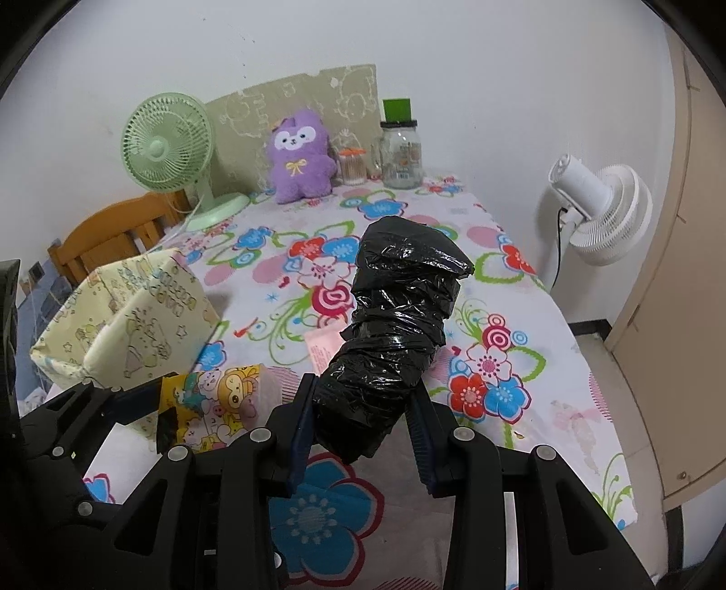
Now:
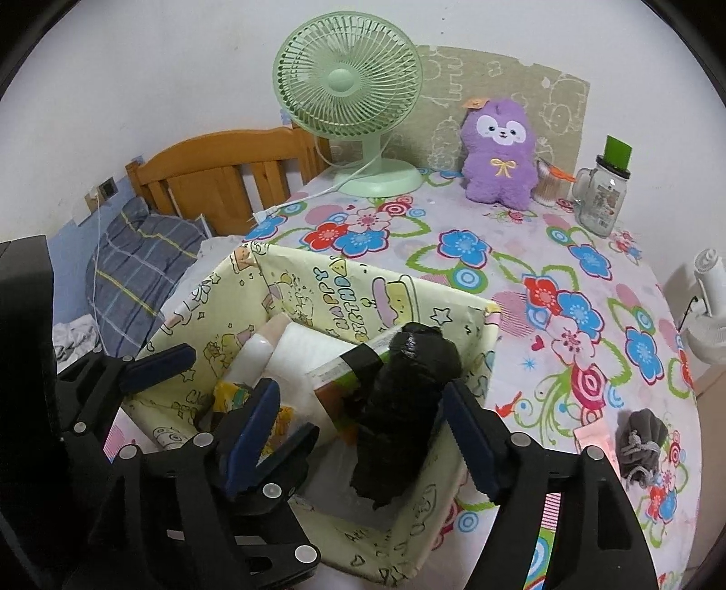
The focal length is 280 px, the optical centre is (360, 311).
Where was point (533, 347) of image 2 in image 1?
[280, 286]
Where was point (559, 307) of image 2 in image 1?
[320, 252]
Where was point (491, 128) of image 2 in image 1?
[284, 140]
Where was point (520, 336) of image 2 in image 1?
[271, 281]
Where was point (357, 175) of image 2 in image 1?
[195, 215]
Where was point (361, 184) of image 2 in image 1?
[199, 220]
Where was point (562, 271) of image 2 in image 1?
[340, 226]
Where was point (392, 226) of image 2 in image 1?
[209, 242]
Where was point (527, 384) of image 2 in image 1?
[264, 311]
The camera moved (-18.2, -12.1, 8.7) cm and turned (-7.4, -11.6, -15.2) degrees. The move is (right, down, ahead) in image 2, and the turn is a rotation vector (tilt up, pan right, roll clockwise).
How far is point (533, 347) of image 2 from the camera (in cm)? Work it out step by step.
Match in image 1: (280, 286)
Lens distortion: too large to triangulate
Estimated depth ≈ 23.3 cm
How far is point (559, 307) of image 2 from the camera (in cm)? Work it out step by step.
Match in image 1: (320, 252)
Lens distortion: too large to triangulate
Estimated depth ≈ 26.2 cm
